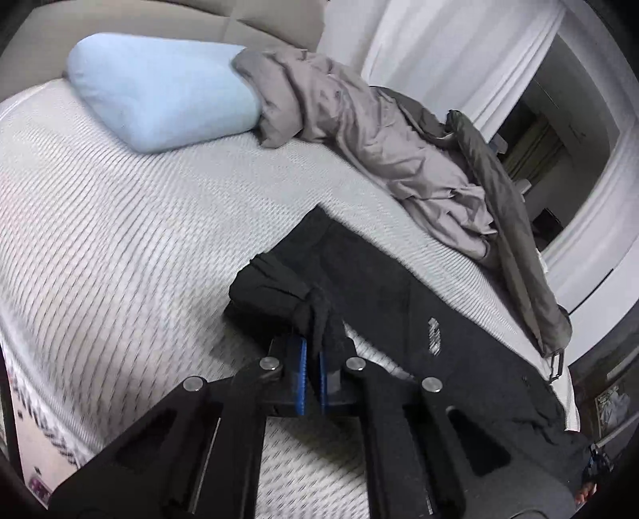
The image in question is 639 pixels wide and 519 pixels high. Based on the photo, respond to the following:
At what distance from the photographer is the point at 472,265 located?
0.670m

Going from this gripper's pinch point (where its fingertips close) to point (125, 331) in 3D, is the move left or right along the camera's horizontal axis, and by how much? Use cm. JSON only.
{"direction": "left", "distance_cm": 15.0}

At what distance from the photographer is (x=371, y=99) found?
67.3cm

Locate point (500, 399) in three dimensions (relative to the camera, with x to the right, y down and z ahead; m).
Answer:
(0.353, 0.271, 0.304)

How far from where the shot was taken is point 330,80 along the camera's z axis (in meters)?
0.598

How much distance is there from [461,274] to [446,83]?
5.815 ft

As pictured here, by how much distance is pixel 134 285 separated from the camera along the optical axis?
0.178 m

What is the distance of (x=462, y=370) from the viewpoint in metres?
0.314

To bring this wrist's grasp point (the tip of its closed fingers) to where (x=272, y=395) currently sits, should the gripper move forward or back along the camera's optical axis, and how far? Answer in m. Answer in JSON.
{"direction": "back", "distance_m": 0.061}

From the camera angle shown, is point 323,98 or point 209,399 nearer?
point 209,399

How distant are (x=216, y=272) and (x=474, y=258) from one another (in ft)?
2.567

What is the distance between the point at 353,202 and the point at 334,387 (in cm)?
46.1

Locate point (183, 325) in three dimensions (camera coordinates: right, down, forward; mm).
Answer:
(-112, 60, 184)

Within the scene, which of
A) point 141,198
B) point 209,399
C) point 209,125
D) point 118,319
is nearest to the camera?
point 209,399

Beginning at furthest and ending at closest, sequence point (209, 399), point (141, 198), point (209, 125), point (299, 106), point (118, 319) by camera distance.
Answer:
point (299, 106)
point (209, 125)
point (141, 198)
point (118, 319)
point (209, 399)

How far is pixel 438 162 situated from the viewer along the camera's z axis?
58.9 cm

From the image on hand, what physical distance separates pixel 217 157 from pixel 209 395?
1.330 feet

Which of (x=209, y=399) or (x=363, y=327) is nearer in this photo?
(x=209, y=399)

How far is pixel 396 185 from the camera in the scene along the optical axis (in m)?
0.623

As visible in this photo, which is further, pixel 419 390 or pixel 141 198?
pixel 141 198

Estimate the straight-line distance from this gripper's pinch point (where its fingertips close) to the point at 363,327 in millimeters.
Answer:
174

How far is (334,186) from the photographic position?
1.661 ft

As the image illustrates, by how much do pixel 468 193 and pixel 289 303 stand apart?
2.343 ft

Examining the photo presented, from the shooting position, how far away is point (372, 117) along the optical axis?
63.0 cm

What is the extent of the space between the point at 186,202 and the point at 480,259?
839 mm

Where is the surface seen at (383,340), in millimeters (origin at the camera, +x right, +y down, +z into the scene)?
(87, 106, 286)

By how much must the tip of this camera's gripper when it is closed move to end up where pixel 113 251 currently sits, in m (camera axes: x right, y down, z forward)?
(-0.194, -0.039, 0.051)
